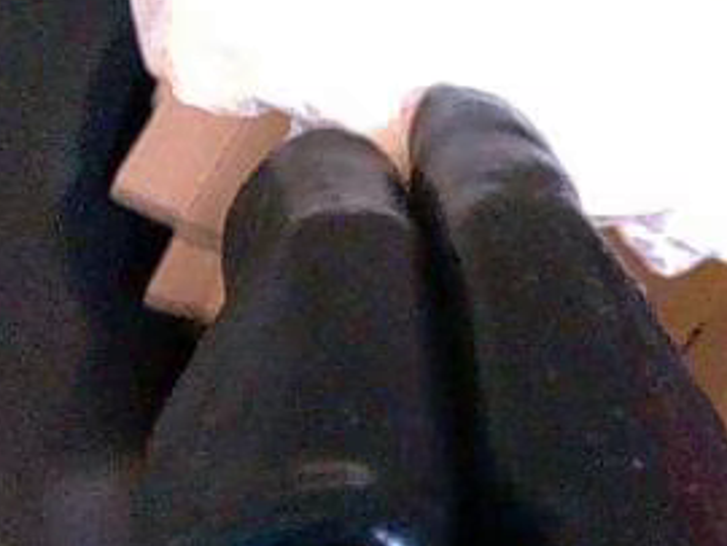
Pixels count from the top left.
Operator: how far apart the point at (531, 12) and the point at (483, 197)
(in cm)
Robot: 4.6
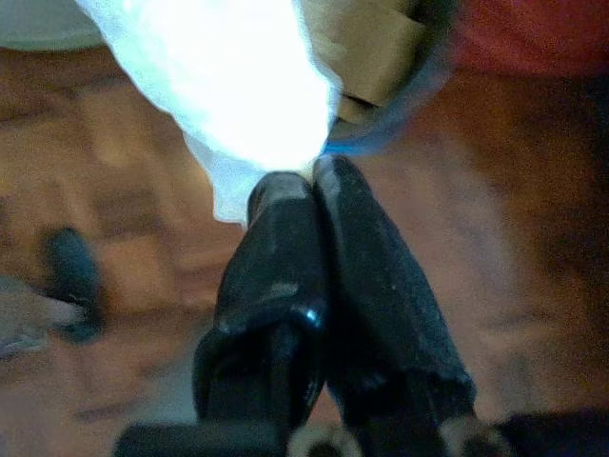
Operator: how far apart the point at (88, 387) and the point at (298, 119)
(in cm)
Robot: 69.3
